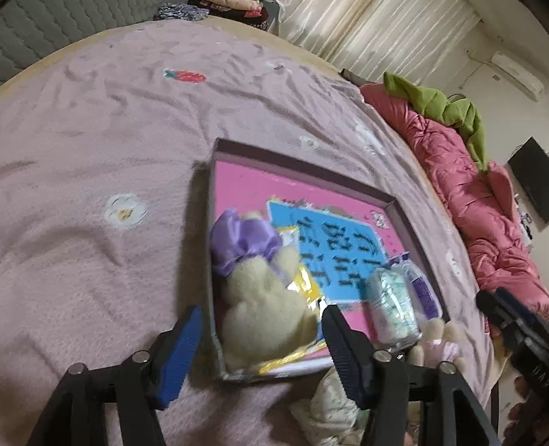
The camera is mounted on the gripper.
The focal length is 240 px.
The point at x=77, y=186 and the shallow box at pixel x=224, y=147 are 16 centimeters apart.
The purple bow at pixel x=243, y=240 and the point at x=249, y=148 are 15 centimeters apart.
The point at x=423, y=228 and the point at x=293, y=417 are 43 centimeters apart.
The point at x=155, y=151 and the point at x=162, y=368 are 21 centimeters apart.
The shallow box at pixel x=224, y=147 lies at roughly 25 centimeters from the camera.
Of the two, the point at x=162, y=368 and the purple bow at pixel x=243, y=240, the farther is the purple bow at pixel x=243, y=240.
